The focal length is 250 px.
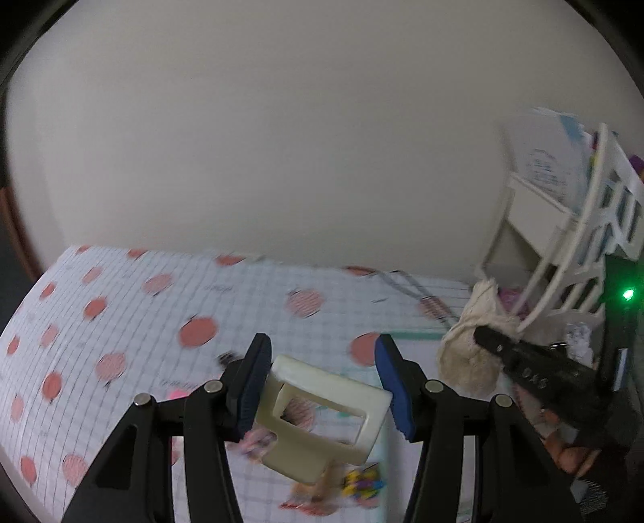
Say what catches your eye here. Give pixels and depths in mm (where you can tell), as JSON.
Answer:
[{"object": "tomato-print tablecloth", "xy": [121, 322], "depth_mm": 354}, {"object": "cream lace cloth", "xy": [467, 354]}, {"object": "white lattice basket", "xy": [596, 258]}]

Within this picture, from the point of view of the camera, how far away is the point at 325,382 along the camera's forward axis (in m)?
0.09

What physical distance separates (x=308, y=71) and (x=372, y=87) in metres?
0.12

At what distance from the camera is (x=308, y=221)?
0.56 m

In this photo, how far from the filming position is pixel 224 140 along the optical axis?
0.45m

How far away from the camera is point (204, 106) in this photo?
0.41m

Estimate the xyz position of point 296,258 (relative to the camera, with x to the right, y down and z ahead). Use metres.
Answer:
(-0.063, -0.008, 0.621)

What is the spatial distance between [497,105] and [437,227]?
0.33m

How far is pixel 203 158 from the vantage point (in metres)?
0.48

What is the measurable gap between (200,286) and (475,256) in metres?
0.67

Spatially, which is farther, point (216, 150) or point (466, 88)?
point (216, 150)

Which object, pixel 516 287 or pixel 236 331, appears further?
pixel 516 287

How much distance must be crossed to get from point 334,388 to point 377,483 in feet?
0.79

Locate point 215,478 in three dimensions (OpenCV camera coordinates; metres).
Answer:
(-0.025, 0.049, 0.036)

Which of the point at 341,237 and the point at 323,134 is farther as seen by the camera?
the point at 341,237

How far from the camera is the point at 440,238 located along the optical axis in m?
0.56

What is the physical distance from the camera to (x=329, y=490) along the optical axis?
0.19 metres

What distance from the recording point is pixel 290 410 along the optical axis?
282mm
